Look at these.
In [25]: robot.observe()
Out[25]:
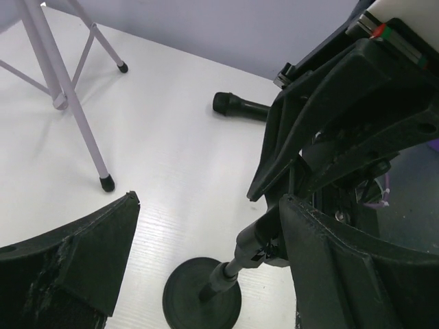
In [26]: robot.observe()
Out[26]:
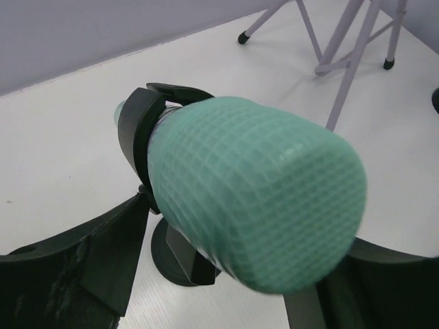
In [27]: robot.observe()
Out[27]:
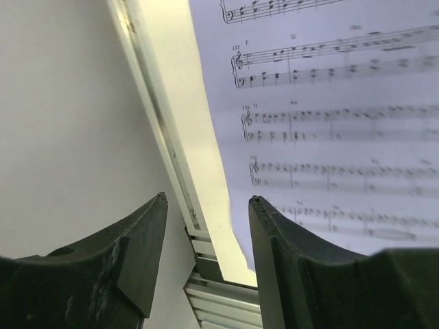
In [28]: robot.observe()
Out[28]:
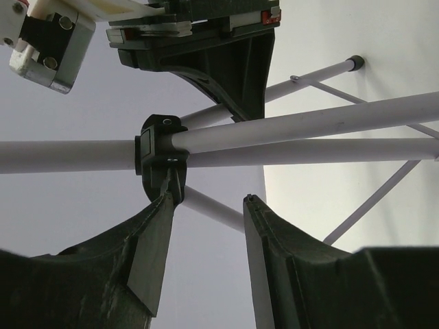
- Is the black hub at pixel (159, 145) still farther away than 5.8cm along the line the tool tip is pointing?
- no
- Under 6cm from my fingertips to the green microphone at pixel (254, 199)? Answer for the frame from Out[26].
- no
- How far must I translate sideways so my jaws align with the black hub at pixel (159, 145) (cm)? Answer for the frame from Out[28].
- Best guess: 2.8cm to the left.
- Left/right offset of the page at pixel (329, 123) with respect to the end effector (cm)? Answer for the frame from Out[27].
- 8.1cm to the right, more or less.
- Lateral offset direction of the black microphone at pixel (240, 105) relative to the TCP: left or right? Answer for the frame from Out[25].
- Confirmed: right.
